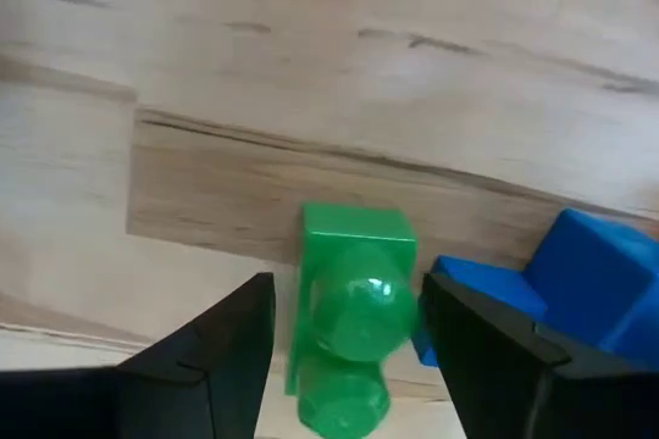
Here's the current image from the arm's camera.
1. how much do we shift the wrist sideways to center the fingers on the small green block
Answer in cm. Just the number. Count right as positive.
-0.2
